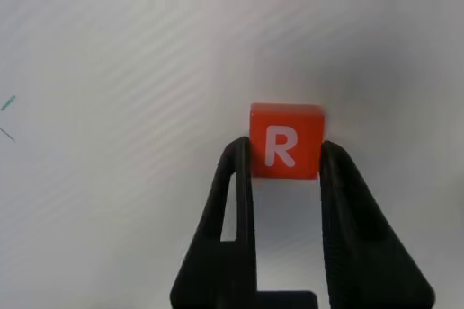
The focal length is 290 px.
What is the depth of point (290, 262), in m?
0.161
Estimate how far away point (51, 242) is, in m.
0.154
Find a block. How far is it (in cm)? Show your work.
Location: (286, 125)
Edge pixels: (250, 140), (321, 142)
Apparent size = sqrt((321 - 250)^2 + (142 - 140)^2) = 71 px
Physical size ≈ 2.8 cm
Depth = focal length * physical size / apparent size = 290 * 2.8 / 71 = 11.4 cm
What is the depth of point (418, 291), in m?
0.063
